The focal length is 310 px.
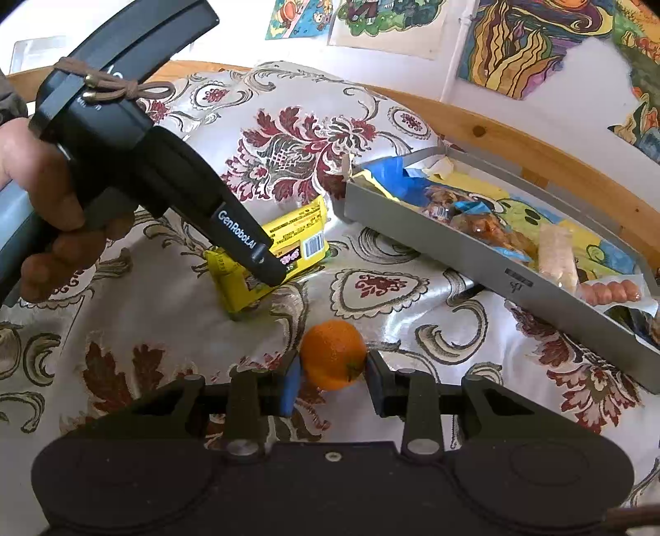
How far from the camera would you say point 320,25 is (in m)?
0.540

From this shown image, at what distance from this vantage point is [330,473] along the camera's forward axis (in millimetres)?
47

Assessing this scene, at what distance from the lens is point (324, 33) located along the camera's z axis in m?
0.545

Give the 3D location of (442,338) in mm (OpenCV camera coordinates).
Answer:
(70, 35, 188)

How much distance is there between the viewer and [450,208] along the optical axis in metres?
0.275

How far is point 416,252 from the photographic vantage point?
279 millimetres

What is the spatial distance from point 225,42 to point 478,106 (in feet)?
2.761

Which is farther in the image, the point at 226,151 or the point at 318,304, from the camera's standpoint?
the point at 226,151

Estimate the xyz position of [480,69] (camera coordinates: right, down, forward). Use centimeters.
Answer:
(26.0, -38.0, 40.3)

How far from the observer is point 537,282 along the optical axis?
0.186 metres

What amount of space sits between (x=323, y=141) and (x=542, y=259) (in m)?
0.259

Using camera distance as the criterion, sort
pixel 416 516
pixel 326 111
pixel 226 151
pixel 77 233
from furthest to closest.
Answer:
1. pixel 326 111
2. pixel 226 151
3. pixel 77 233
4. pixel 416 516

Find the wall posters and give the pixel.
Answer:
(535,45)

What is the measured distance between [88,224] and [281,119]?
0.279 metres

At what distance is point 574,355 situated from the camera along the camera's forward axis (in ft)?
0.558

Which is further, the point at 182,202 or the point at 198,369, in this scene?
the point at 198,369

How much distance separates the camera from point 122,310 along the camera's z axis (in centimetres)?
15.4

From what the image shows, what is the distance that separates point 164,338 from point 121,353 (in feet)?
0.120
